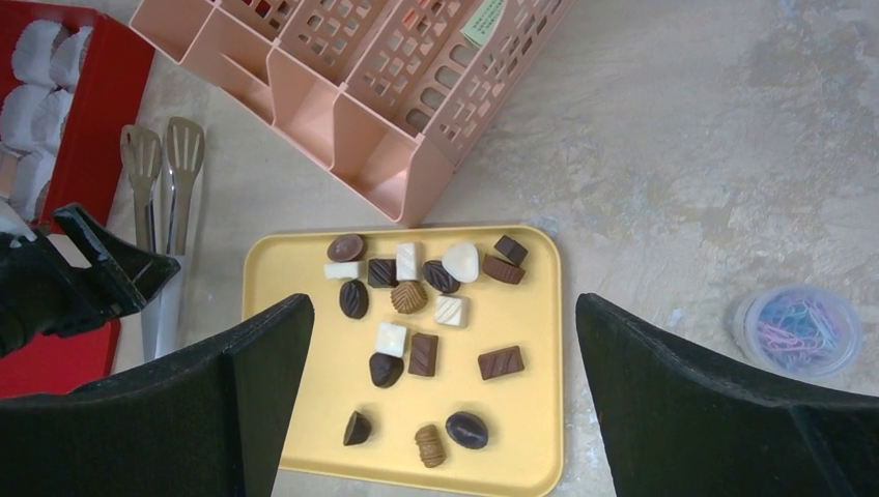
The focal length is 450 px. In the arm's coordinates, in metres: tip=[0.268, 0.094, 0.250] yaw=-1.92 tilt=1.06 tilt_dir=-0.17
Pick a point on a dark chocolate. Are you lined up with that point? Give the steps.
Dark chocolate: at (441, 280)
Spot straight below the gripper: (530, 312)
Gap right in the image ≈ -0.073 m
Gap up in the image ≈ 0.028 m
Image right, in the arm's axes = (cos(yaw), sin(yaw)) = (cos(-1.92), sin(-1.92)) = (-0.342, -0.940)
Image up, in the arm's axes = (-sin(yaw), cos(yaw)) = (0.940, -0.342)
Move = gap right × image right + gap up × image up = -0.073 × (-0.342, -0.940) + 0.028 × (0.940, -0.342) = (0.051, 0.059) m
New position = tip + move = (0.268, 0.094) + (0.051, 0.059) = (0.319, 0.153) m
Length of the move = √(0.051² + 0.059²) = 0.078 m
Lined up (within 0.02 m)? 0.078 ≥ 0.02, so no
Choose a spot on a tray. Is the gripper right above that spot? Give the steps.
Tray: at (514, 468)
Spot straight below the gripper: (530, 312)
Gap right in the image ≈ -0.015 m
Gap up in the image ≈ -0.127 m
Image right, in the arm's axes = (cos(yaw), sin(yaw)) = (cos(-1.92), sin(-1.92)) = (-0.342, -0.940)
Image up, in the arm's axes = (-sin(yaw), cos(yaw)) = (0.940, -0.342)
Move = gap right × image right + gap up × image up = -0.015 × (-0.342, -0.940) + (-0.127) × (0.940, -0.342) = (-0.114, 0.058) m
New position = tip + move = (0.268, 0.094) + (-0.114, 0.058) = (0.154, 0.152) m
Length of the move = √((-0.114)² + 0.058²) = 0.128 m
Lined up (within 0.02 m)? 0.128 ≥ 0.02, so no
